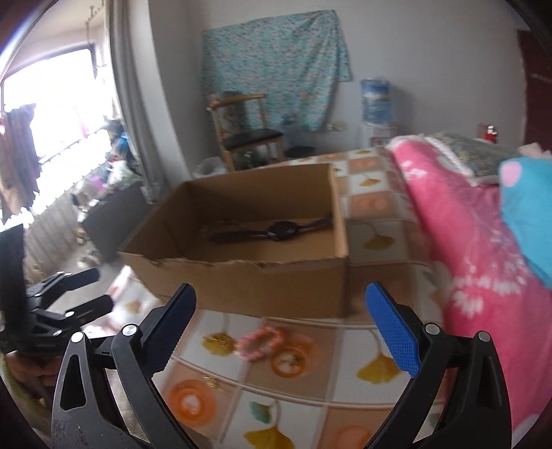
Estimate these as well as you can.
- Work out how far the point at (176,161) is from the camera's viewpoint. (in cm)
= 153.6
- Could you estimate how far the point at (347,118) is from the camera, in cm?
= 160.8
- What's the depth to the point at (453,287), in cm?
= 20.8
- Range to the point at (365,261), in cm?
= 27.8
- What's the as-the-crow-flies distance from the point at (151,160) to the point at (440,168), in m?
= 1.917
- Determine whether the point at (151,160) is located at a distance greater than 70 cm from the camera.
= yes
